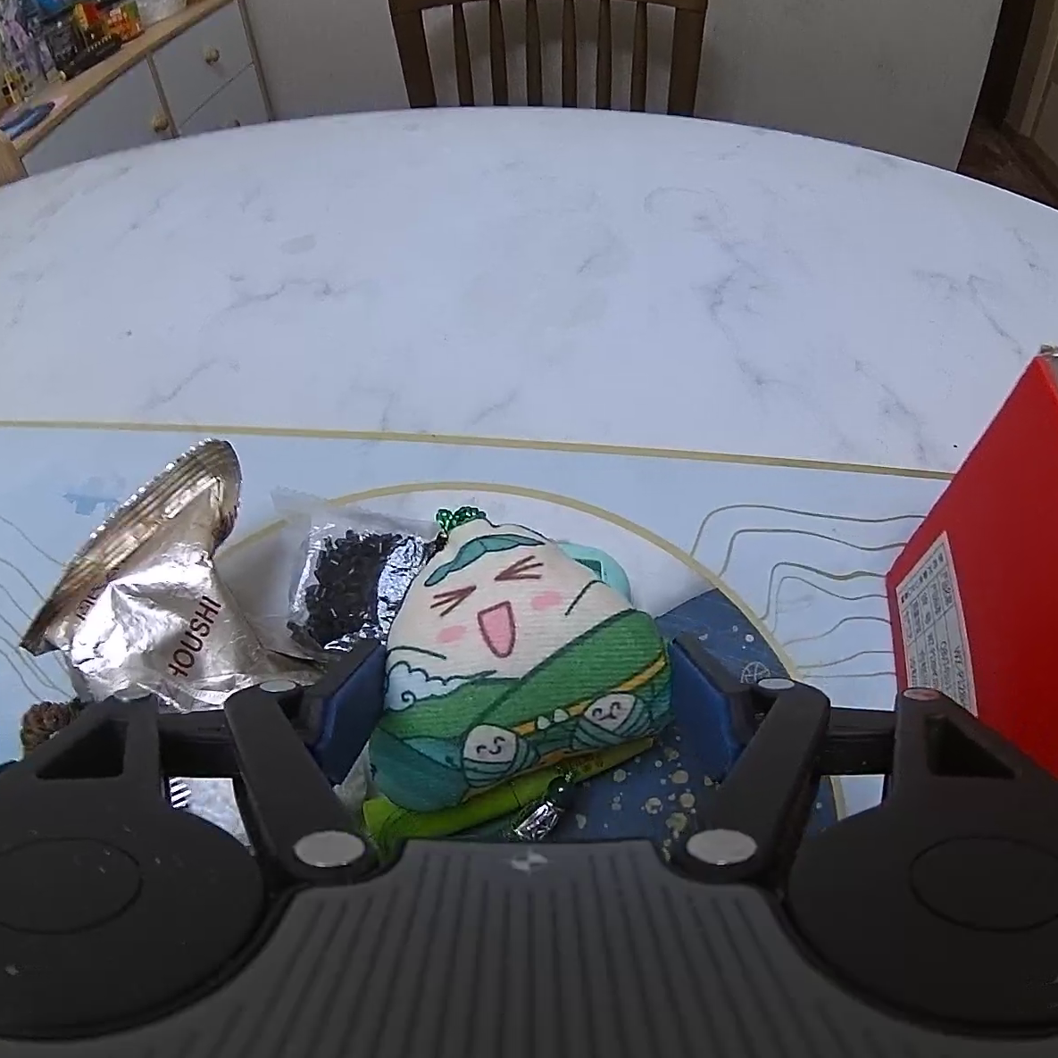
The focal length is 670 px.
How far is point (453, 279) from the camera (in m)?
0.303
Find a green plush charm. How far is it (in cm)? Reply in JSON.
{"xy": [520, 664], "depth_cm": 12.6}
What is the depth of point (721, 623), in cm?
20.1
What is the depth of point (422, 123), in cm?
40.6
